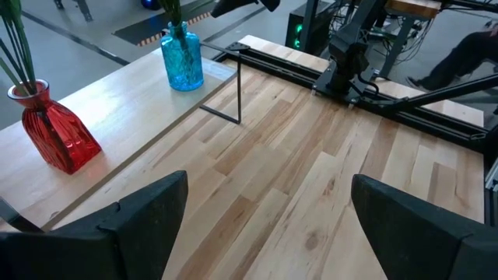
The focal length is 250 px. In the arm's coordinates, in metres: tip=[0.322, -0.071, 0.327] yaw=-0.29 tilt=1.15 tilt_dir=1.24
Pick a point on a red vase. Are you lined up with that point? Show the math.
Red vase: at (64, 142)
Spot straight below the gripper: below the image
Offset right in the image ≈ -0.228 m
Offset up in the image ≈ 0.153 m
Image right, in the arm's axes = (cos(yaw), sin(yaw)) = (cos(-0.29), sin(-0.29)) = (0.958, -0.286)
Image up, in the arm's axes = (-sin(yaw), cos(yaw)) = (0.286, 0.958)
Move = offset right × image right + offset up × image up = -0.228 × (0.958, -0.286) + 0.153 × (0.286, 0.958) = (-0.175, 0.212) m
New position = tip + move = (0.322, -0.071) + (-0.175, 0.212) = (0.147, 0.141) m
Distance to move = √((-0.175)² + 0.212²) = 0.275 m
Lined up (within 0.02 m)? 0.275 ≥ 0.02, so no
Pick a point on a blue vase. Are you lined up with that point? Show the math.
Blue vase: at (180, 46)
Spot straight below the gripper: below the image
Offset right in the image ≈ -0.118 m
Offset up in the image ≈ 0.335 m
Image right, in the arm's axes = (cos(yaw), sin(yaw)) = (cos(-0.29), sin(-0.29)) = (0.958, -0.286)
Image up, in the arm's axes = (-sin(yaw), cos(yaw)) = (0.286, 0.958)
Move = offset right × image right + offset up × image up = -0.118 × (0.958, -0.286) + 0.335 × (0.286, 0.958) = (-0.017, 0.355) m
New position = tip + move = (0.322, -0.071) + (-0.017, 0.355) = (0.305, 0.284) m
Distance to move = √((-0.017)² + 0.355²) = 0.355 m
Lined up (within 0.02 m)? 0.355 ≥ 0.02, so no
